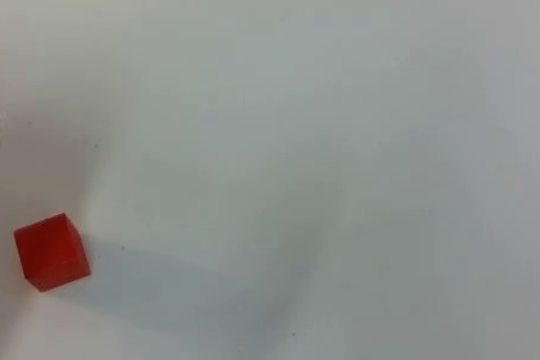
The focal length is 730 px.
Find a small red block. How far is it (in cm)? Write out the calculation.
Pixel: (52, 251)
Edge pixels: (40, 222), (61, 284)
Span in pixels = sqrt((61 - 40)**2 + (284 - 222)**2) = 65 px
Real span ~ 3.6 cm
Depth = focal length * real span / span in pixels = 730 * 3.6 / 65 = 40.4 cm
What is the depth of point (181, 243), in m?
0.41
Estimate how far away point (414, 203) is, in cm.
40.7
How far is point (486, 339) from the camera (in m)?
0.38
